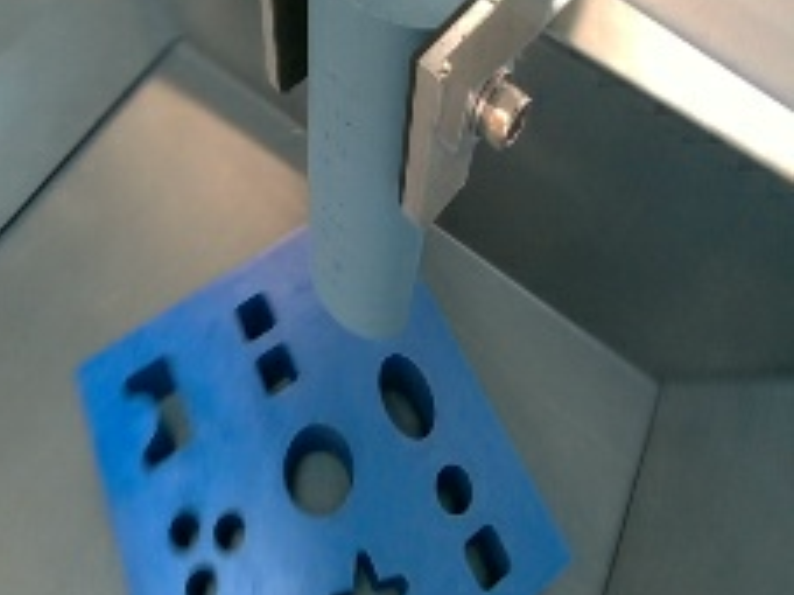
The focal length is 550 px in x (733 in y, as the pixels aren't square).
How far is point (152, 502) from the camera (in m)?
0.325
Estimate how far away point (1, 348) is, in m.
0.415
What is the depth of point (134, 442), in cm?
33.9
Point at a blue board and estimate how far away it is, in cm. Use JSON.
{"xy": [215, 425], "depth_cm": 34.4}
